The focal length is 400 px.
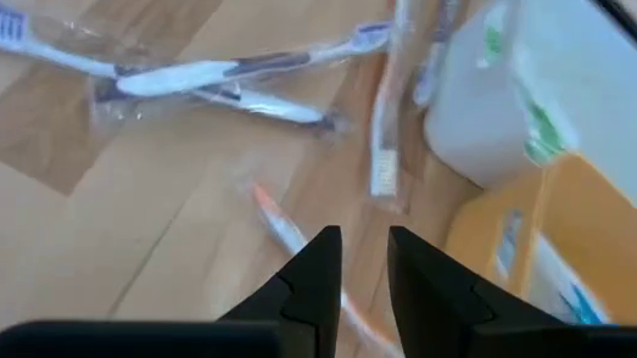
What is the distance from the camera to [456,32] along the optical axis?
1.065 ft

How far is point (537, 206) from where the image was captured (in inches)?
7.69

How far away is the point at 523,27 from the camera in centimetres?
23.3

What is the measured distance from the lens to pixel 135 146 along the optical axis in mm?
193

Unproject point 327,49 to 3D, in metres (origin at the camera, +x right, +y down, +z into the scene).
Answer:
(0.006, -0.085, 0.257)

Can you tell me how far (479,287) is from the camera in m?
0.069

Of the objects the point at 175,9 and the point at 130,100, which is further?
the point at 175,9

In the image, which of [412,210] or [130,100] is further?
[412,210]

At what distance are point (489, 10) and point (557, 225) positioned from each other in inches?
6.18

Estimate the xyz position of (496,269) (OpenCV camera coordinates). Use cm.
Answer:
(9.0, 4.6, 19.8)

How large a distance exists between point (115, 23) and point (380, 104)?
0.161 meters

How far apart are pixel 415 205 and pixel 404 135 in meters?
0.049

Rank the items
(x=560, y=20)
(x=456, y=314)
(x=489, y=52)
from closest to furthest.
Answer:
(x=456, y=314), (x=489, y=52), (x=560, y=20)

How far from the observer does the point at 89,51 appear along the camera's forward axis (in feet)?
0.635

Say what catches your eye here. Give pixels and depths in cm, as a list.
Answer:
- orange toothbrush (284, 228): 21.3 cm

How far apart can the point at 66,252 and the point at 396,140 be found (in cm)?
19.3

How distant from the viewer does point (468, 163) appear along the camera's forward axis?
0.269 metres

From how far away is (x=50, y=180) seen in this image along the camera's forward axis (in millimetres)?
174
